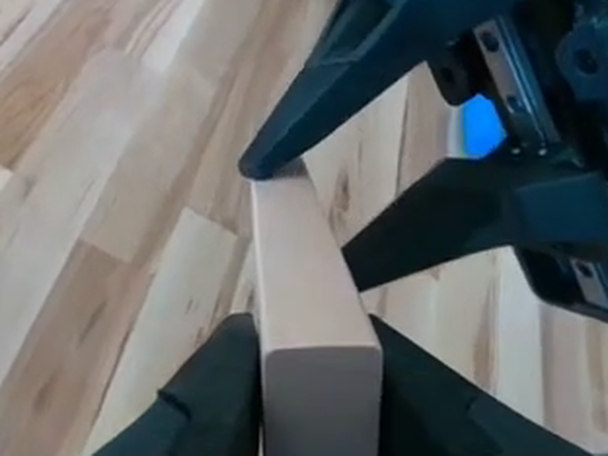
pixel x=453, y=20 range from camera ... 17.0 centimetres
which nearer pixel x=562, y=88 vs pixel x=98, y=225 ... Pixel x=562, y=88
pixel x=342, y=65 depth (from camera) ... 16.2 centimetres
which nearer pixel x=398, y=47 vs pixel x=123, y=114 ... Pixel x=398, y=47
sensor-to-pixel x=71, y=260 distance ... 29.8 centimetres
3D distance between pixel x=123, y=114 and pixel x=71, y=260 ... 10.3 centimetres
